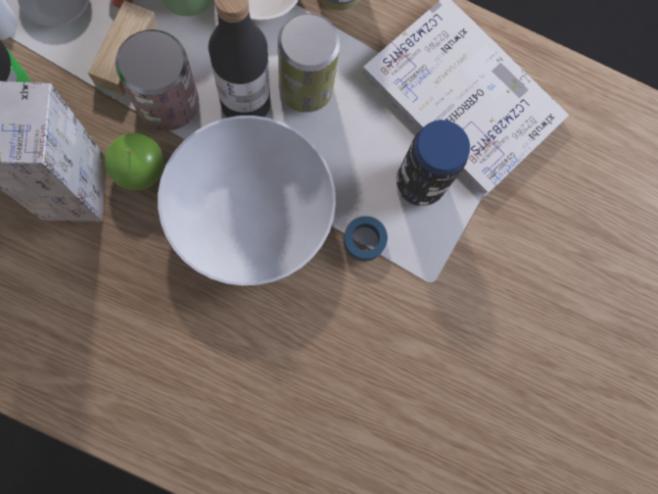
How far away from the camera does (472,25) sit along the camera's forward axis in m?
0.894

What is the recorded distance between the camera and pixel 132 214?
842 mm

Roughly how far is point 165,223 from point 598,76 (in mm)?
568

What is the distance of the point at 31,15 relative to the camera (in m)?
0.870

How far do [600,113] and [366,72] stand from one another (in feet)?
0.989

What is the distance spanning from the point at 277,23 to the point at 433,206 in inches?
11.73

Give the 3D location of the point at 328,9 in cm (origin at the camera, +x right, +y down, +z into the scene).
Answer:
(-0.1, -29.8, 91.0)

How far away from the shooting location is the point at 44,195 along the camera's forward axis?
0.733 meters

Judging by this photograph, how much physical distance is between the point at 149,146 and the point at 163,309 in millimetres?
181

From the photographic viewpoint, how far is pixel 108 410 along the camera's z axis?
79.6cm

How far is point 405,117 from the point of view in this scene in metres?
0.883

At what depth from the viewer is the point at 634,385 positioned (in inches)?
32.81

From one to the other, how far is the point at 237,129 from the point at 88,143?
0.160 meters

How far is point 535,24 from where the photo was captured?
194.3cm

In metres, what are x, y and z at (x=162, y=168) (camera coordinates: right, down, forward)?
(-0.187, -0.088, 0.821)

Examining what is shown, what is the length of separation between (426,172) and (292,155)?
0.564 feet

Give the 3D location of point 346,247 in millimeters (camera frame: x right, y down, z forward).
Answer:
(20, 0, 835)

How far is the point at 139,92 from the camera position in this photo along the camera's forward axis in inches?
29.84
